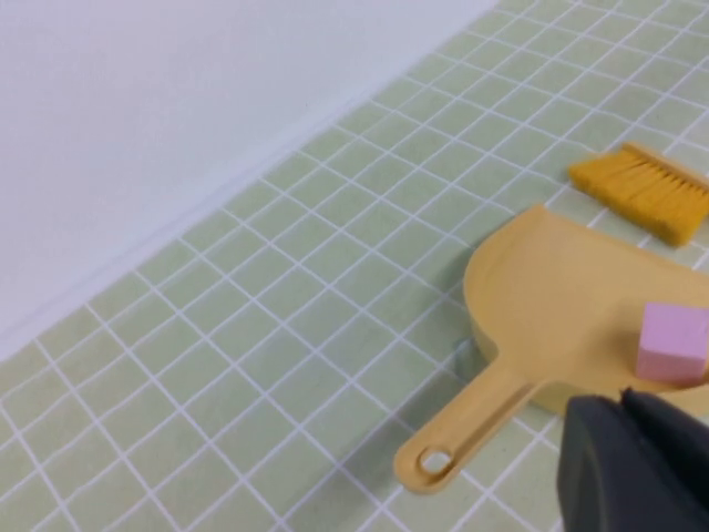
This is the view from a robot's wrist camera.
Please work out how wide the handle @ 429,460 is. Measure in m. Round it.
0.03
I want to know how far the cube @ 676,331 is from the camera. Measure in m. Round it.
0.42
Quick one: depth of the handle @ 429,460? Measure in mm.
385
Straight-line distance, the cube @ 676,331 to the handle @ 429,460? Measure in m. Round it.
0.18
